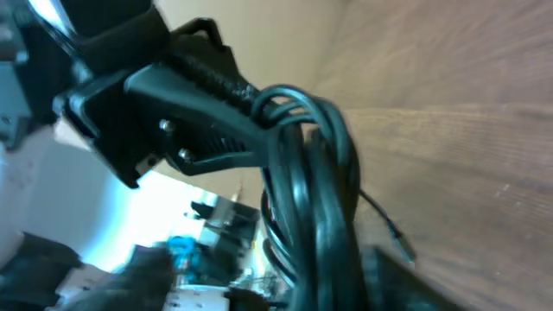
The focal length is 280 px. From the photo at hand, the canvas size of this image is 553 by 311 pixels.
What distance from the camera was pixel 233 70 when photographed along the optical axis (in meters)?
0.14

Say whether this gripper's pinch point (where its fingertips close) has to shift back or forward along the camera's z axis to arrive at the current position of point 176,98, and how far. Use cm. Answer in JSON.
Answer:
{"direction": "forward", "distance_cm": 2.8}

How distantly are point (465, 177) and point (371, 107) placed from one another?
10.49 inches

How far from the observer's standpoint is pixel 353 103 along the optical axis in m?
0.62

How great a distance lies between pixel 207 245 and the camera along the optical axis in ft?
11.33

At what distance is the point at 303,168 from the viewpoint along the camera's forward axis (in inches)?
3.51

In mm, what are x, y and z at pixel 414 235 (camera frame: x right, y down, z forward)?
(172, 100, 342)

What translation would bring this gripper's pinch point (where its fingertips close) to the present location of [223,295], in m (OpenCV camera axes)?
(-0.070, 0.159, 0.289)

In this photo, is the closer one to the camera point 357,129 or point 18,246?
point 18,246

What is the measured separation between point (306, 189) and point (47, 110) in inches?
8.58

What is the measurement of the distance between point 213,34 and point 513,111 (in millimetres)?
305

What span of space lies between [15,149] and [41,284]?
0.594 ft

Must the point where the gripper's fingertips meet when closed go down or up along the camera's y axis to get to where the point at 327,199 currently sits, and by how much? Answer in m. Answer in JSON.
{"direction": "up", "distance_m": 0.022}

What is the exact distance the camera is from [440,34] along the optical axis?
43.1cm

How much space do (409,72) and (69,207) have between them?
12.681ft

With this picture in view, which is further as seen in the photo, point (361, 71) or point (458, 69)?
point (361, 71)

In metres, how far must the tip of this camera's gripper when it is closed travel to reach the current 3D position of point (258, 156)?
0.05

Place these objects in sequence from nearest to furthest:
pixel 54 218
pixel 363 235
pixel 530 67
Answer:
pixel 530 67 → pixel 363 235 → pixel 54 218

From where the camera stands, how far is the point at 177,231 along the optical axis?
138.33 inches

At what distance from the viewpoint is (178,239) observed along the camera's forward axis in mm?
3451

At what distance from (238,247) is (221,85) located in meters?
3.59

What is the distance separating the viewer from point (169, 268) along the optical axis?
82 mm

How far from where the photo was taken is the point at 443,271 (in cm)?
29.1

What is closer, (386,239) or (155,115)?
(155,115)

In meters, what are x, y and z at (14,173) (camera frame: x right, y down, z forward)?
(-0.220, 0.016, 0.235)

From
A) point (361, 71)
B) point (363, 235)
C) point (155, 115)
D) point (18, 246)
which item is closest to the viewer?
point (155, 115)

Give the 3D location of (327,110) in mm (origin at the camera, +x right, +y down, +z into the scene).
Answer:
(19, -16, 101)
